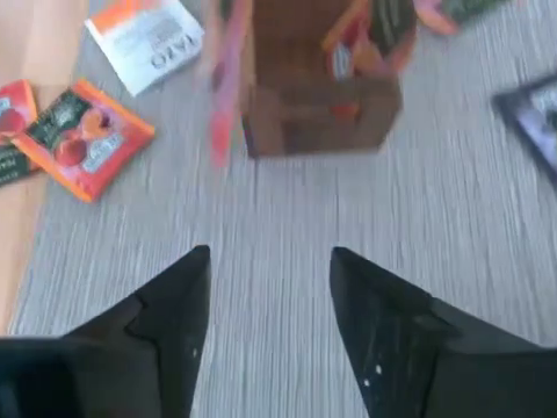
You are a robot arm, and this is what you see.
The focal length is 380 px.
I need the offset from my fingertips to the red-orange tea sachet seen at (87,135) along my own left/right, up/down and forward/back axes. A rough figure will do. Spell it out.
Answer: one hundred eight millimetres to the left; fourteen millimetres up; one hundred fifty-one millimetres forward
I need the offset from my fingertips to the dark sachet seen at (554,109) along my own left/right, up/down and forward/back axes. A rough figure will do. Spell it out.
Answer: one hundred seventy-two millimetres to the right; thirty-three millimetres up; one hundred twenty-five millimetres forward
